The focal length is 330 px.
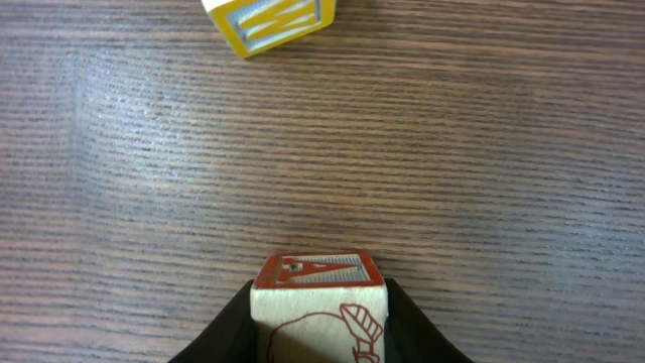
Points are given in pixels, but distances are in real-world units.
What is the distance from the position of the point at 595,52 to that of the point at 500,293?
77 mm

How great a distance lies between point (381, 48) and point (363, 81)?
1.1cm

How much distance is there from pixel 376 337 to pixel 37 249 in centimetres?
10.4

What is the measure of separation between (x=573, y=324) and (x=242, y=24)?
12.7 centimetres

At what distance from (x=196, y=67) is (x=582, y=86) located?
115 millimetres

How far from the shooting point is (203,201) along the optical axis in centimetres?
9.8

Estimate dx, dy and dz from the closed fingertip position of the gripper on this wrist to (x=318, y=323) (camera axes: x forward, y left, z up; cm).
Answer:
(-2.3, 0.0, 0.2)

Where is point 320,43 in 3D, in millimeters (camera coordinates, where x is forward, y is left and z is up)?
(97, 1, 41)

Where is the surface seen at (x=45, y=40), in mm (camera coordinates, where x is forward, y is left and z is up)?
(97, 83, 43)

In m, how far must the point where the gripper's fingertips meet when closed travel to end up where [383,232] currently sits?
0.027

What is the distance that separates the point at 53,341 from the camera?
0.329ft

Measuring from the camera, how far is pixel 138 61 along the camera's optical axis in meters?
0.097

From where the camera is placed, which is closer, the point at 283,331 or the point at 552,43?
the point at 283,331

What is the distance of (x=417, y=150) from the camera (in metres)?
0.097

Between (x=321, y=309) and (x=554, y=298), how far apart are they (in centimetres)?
7.6

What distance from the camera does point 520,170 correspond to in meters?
0.097

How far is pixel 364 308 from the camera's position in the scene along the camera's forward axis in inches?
2.85

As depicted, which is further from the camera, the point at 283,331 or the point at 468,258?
the point at 468,258

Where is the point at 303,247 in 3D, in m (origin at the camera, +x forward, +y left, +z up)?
(0.099, 0.006, -0.020)

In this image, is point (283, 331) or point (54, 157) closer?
point (283, 331)

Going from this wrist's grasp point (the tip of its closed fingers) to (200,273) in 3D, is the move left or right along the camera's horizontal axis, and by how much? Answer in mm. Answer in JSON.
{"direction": "left", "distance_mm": 36}

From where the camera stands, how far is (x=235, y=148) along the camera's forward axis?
98mm

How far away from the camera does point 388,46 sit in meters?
0.096

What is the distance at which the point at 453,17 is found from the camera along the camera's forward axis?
0.096 meters

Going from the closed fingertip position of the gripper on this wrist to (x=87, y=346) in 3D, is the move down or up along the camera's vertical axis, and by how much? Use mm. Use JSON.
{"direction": "down", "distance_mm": 17}
